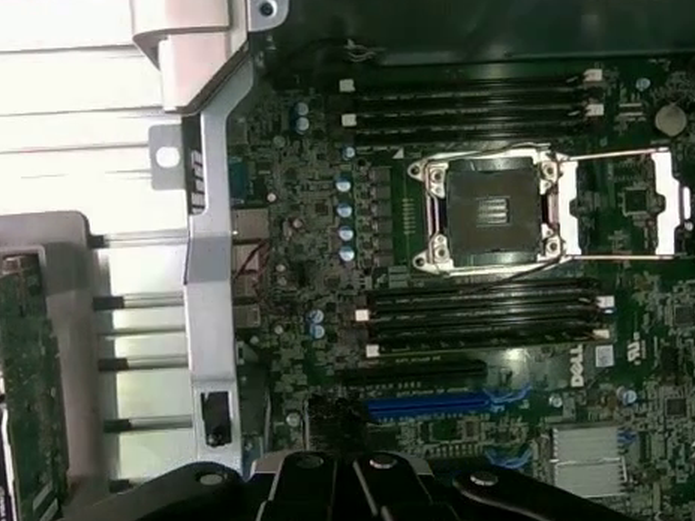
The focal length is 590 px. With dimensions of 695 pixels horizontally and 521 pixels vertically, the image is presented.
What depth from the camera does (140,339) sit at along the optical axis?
0.37 meters

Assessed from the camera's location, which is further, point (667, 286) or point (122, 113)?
point (667, 286)

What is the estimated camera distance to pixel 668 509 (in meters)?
0.39

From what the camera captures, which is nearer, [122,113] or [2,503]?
[2,503]

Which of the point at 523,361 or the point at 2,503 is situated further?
the point at 523,361

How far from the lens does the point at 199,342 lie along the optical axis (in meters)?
0.21

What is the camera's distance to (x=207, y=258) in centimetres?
21.3

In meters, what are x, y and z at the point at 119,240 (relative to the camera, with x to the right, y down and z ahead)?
(-0.145, -0.013, 0.365)

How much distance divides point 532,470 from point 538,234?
148 mm

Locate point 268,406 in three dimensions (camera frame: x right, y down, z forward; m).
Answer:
(-0.045, 0.083, 0.335)

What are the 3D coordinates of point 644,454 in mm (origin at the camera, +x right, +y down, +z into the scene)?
(188, 123, 389)

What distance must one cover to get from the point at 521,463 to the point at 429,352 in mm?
89

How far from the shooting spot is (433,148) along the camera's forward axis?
361 mm

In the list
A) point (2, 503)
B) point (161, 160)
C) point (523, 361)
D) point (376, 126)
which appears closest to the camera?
point (161, 160)

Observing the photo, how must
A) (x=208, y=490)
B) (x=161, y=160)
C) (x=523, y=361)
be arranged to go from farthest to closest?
(x=523, y=361), (x=161, y=160), (x=208, y=490)

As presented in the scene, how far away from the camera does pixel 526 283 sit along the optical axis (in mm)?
371

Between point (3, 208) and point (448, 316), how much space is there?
287mm

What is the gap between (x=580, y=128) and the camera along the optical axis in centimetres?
36.6

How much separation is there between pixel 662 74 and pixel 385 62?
176mm

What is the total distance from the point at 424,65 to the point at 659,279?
19.9 centimetres

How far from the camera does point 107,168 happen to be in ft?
1.19

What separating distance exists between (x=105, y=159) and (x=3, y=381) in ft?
0.49

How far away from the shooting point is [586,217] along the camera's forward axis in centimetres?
37.3
